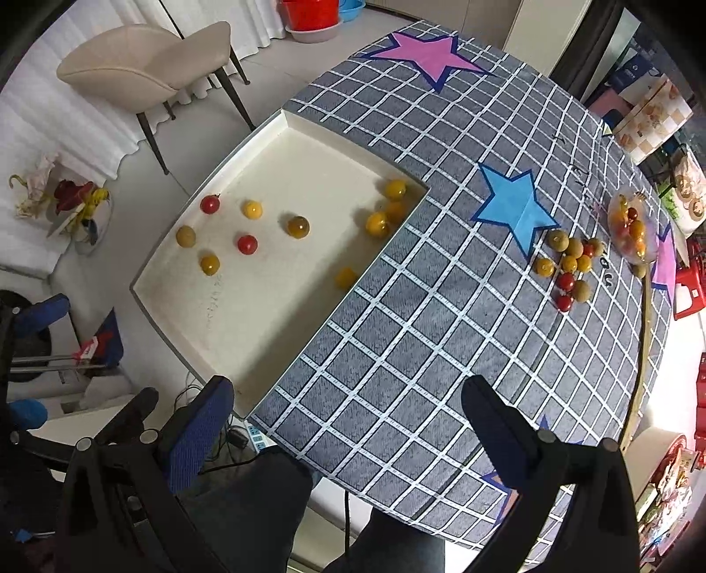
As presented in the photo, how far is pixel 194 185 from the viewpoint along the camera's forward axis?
94.1cm

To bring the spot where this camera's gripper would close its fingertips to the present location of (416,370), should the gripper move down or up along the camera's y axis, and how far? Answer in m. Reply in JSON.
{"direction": "down", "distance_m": 0.032}

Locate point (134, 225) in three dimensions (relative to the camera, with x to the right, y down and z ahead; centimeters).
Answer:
(-98.5, -34.9, 94.1)

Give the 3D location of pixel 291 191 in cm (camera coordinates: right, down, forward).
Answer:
(-6.2, -12.5, 28.8)

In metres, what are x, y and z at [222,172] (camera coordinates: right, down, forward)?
(-0.148, -0.154, 0.274)

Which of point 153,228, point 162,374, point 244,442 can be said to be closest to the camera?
point 244,442

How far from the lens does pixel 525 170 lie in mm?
279

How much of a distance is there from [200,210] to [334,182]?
6.52 inches

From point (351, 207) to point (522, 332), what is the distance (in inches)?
9.22

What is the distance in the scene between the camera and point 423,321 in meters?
0.26

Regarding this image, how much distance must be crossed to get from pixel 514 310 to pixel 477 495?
222mm

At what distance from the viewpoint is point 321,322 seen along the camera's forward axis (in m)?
0.27

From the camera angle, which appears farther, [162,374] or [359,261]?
[162,374]

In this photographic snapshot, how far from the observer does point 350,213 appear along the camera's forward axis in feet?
0.92

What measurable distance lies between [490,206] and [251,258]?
0.28 metres

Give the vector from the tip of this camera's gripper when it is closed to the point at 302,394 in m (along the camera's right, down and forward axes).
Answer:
(-0.046, 0.058, 0.133)

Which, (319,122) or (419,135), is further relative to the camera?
(419,135)

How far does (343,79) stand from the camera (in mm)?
313

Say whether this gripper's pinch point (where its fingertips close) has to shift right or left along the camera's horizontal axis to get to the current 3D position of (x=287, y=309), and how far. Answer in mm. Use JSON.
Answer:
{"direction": "left", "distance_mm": 61}

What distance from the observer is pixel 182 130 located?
3.260ft

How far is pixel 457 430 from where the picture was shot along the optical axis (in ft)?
0.81

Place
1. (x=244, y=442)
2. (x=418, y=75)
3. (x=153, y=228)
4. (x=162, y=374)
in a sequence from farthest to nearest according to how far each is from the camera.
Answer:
(x=153, y=228), (x=162, y=374), (x=244, y=442), (x=418, y=75)

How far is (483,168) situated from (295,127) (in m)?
0.25

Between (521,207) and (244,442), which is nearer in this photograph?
(521,207)

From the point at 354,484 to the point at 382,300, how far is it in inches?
7.87

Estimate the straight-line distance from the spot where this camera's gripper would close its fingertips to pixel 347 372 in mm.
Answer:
138

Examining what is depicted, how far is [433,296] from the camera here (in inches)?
10.48
